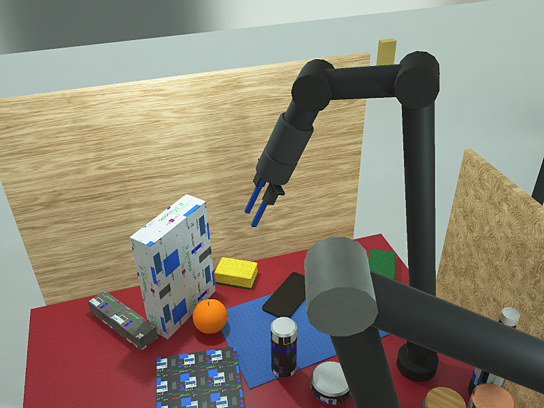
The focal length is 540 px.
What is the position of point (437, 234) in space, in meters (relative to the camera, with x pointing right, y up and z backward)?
(0.812, -0.148, -2.634)

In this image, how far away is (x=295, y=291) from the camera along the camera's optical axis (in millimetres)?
1318

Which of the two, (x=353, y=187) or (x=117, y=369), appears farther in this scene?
(x=353, y=187)

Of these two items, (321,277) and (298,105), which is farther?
(298,105)

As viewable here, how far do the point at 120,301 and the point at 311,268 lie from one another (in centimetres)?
76.2

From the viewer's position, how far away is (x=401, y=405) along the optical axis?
1.07 m

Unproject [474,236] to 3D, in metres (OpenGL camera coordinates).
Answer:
(0.558, -0.091, -1.478)

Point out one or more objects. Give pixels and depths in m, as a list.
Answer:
- box (123, 320): 1.211 m
- sponge (236, 273): 1.330 m
- can (283, 347): 1.061 m

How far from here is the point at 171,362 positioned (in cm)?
113.9

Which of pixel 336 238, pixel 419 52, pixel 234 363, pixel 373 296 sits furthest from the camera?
pixel 234 363

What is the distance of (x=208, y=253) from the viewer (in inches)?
49.38

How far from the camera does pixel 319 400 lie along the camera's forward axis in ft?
3.52

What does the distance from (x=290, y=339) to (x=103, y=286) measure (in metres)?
0.73

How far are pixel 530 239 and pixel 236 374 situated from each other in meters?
0.75

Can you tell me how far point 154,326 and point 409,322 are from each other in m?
0.73

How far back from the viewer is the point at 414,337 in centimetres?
62.6

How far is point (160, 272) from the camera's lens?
1111mm

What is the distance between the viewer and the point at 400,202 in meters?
2.86
